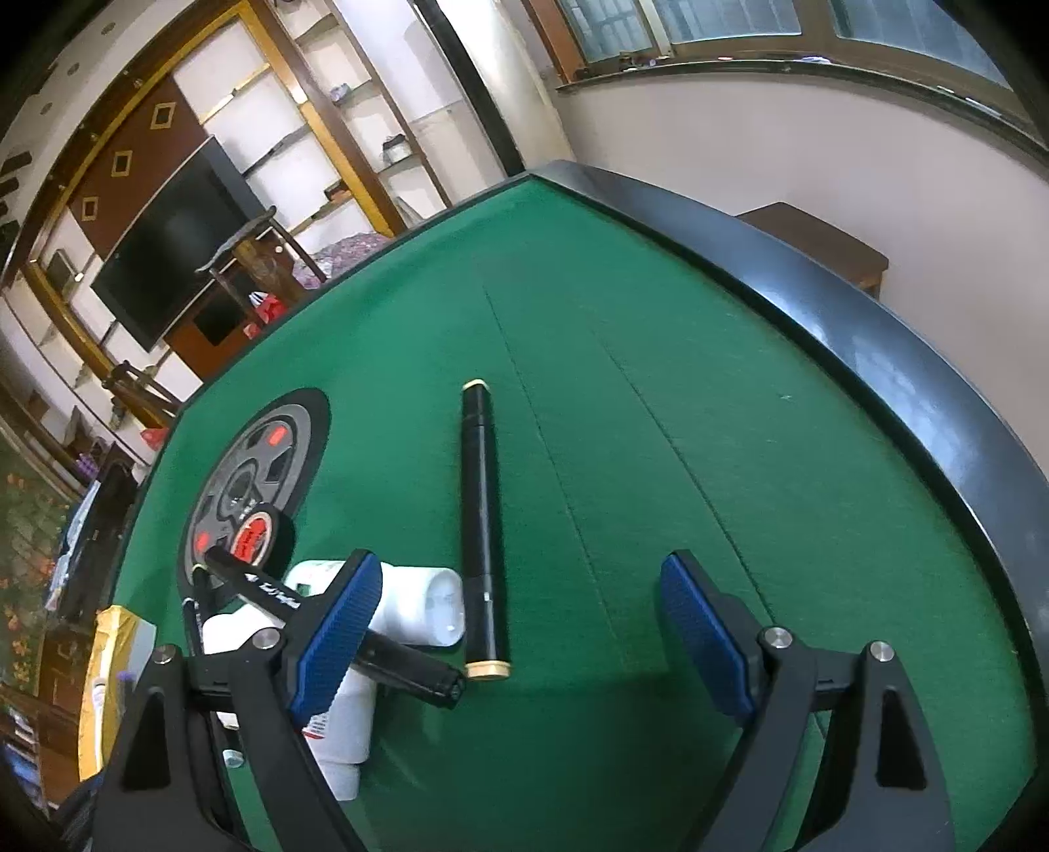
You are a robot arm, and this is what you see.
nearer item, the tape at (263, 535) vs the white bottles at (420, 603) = The white bottles
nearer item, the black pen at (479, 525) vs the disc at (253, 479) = The black pen
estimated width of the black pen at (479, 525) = 1.6 centimetres
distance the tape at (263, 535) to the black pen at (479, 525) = 15.2 centimetres
